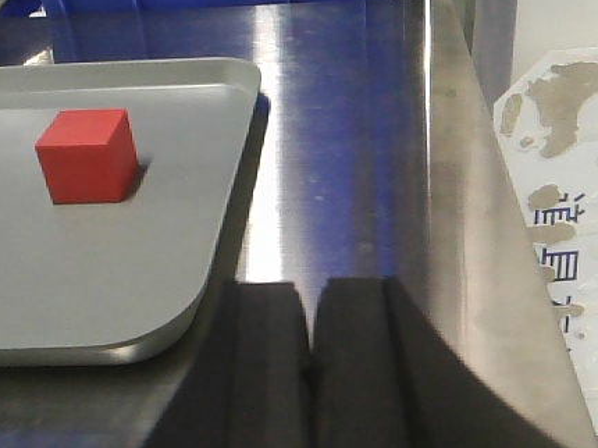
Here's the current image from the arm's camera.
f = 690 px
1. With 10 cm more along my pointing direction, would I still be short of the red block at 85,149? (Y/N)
Y.
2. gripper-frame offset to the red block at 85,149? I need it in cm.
10.5 cm to the left, 5.2 cm down, 20.4 cm forward.
